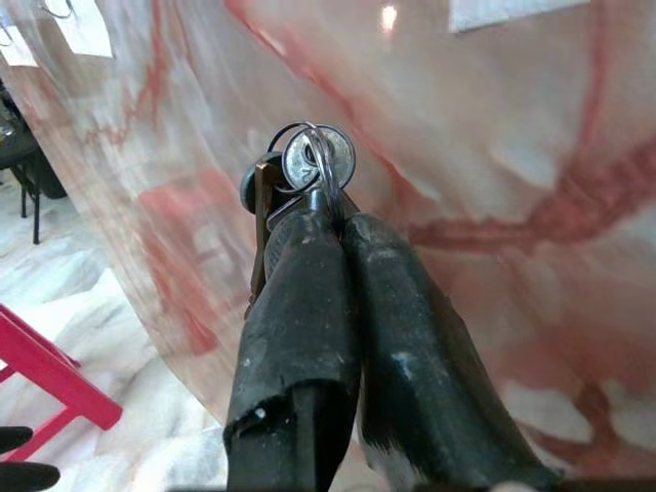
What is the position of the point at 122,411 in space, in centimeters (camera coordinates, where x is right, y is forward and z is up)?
(-56.3, 112.0, -47.1)

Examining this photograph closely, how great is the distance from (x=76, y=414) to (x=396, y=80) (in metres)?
1.170

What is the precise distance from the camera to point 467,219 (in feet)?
0.367

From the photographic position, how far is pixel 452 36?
90 millimetres

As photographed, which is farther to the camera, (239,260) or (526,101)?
(239,260)

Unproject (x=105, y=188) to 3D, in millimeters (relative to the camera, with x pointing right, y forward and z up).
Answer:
(-239, 438, 56)

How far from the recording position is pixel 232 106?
170 mm

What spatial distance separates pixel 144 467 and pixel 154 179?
0.956m

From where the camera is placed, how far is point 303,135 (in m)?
0.113

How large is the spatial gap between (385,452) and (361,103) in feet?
0.298

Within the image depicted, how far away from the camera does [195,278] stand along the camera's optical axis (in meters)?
0.342

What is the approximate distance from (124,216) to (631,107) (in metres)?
0.459

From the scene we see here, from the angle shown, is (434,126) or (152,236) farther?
(152,236)

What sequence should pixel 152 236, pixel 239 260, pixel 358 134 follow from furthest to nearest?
pixel 152 236 → pixel 239 260 → pixel 358 134

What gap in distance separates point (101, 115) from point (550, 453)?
35.3cm

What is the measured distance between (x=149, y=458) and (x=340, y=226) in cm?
112.9

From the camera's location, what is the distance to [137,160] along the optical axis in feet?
1.003

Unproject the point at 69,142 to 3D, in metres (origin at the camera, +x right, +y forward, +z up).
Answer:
(-0.286, 0.451, 0.108)

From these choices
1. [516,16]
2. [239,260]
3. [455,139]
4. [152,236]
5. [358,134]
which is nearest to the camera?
[516,16]

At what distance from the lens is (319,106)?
0.430 ft

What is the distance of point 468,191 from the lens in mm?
106

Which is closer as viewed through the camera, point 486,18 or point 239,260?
point 486,18

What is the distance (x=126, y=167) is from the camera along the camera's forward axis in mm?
339
